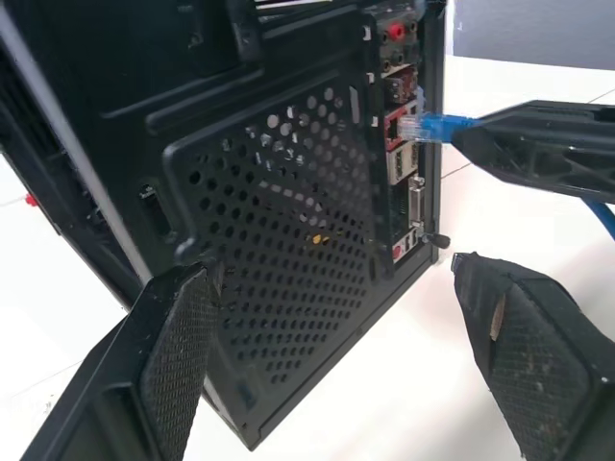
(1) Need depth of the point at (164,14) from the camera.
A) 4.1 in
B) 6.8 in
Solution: A) 4.1 in
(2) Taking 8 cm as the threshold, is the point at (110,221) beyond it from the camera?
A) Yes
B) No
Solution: A) Yes
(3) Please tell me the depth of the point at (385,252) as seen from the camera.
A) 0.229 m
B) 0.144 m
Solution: A) 0.229 m
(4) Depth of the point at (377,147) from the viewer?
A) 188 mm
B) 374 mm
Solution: A) 188 mm
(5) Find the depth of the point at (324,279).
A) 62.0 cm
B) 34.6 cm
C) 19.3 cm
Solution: C) 19.3 cm
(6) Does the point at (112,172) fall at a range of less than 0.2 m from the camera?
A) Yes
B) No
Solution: A) Yes
